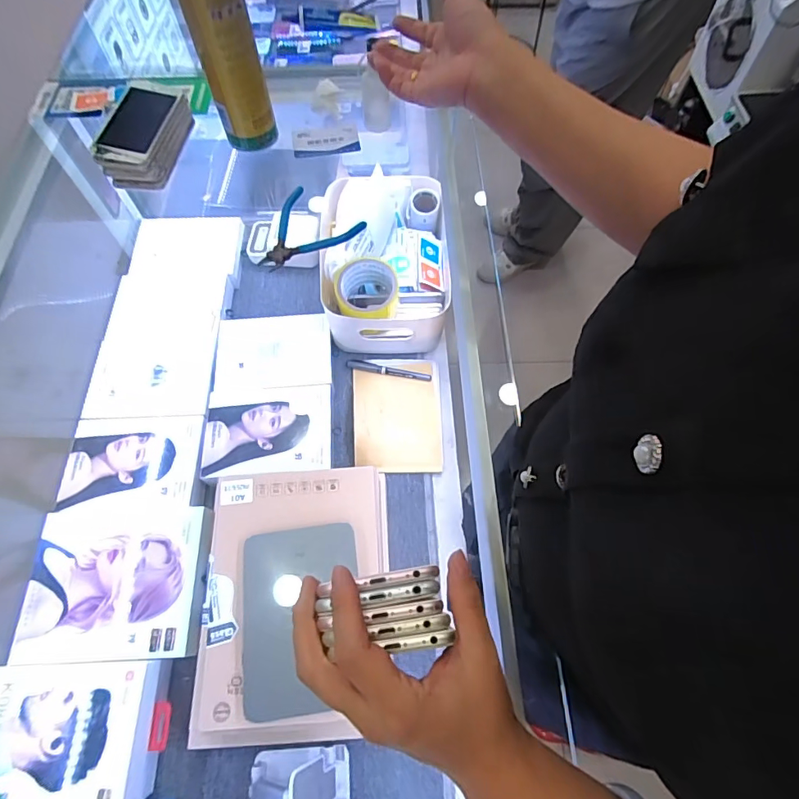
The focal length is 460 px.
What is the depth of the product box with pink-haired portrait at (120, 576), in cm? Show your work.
Edge pixels: (24, 592), (203, 592)
Actual size ≈ 22.7 cm
Apparent size = 203 − 24 = 179 px
Distance from the camera = focal length × actual size / apparent size = 460 × 22.7 / 179 = 58.3 cm
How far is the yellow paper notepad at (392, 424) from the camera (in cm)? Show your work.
Edge pixels: (407, 360), (407, 473)
Actual size ≈ 17.7 cm
Apparent size = 473 − 360 = 113 px
Distance from the camera = focal length × actual size / apparent size = 460 × 17.7 / 113 = 72.1 cm
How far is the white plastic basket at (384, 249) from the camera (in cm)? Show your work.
Edge pixels: (378, 165), (378, 355)
Actual size ≈ 31.4 cm
Apparent size = 355 − 165 = 190 px
Distance from the camera = focal length × actual size / apparent size = 460 × 31.4 / 190 = 76.0 cm
